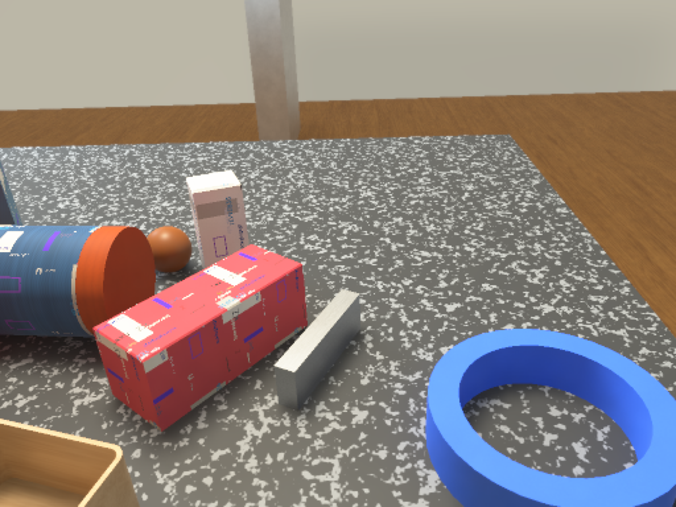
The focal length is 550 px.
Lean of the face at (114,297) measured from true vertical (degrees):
0
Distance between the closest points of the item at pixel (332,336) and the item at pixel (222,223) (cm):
9
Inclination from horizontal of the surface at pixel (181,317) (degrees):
0
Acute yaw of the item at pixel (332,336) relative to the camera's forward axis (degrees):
28
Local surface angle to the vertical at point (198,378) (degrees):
0
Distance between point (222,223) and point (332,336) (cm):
12
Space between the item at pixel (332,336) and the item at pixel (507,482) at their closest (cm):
6
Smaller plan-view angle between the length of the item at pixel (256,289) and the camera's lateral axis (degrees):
51
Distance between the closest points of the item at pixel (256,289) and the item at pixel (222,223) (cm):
4
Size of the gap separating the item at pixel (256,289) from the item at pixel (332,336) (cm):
2
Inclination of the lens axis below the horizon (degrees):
29
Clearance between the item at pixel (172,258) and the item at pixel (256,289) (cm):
7
